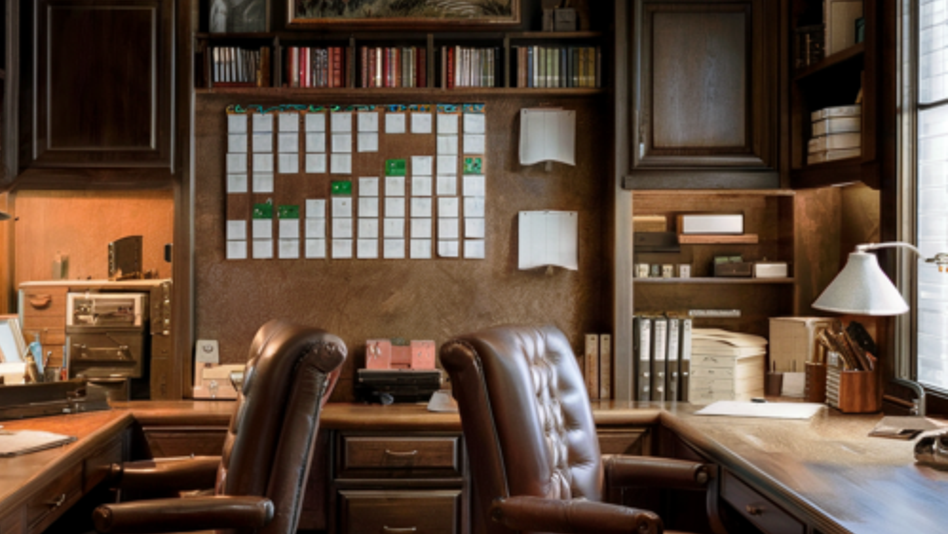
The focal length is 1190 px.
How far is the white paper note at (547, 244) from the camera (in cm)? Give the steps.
Edge pixels: (518, 240), (577, 240)
Physical size ~ 21.3 cm
Size in the image = 577 - 518 = 59 px
Depth = focal length * physical size / size in the image = 1190 * 21.3 / 59 = 429.6 cm
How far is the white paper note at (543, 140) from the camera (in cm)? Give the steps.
Edge pixels: (519, 136), (575, 136)
Physical size ~ 20.1 cm
Size in the image = 575 - 519 = 56 px
Depth = focal length * physical size / size in the image = 1190 * 20.1 / 56 = 427.1 cm
